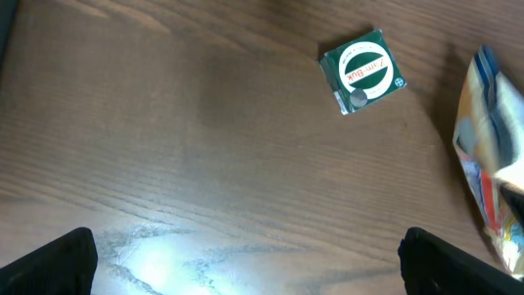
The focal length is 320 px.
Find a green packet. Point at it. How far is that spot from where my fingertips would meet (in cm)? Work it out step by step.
Where the fingertips would meet: at (242, 246), depth ≈ 9.5 cm
Green packet: at (358, 66), depth ≈ 30.6 cm
Ahead = object depth − fingertip depth = 30.6 − 9.5 = 21.1 cm
Right of the fingertips ≈ 11.0 cm
Down from the fingertips ≈ -9.9 cm
Straight-line distance = √(ahead² + right² + down²) = √(21.1² + 11.0² + (-9.9)²) = 25.8 cm
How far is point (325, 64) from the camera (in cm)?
31.3
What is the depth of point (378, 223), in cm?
32.3
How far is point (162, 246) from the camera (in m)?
0.298
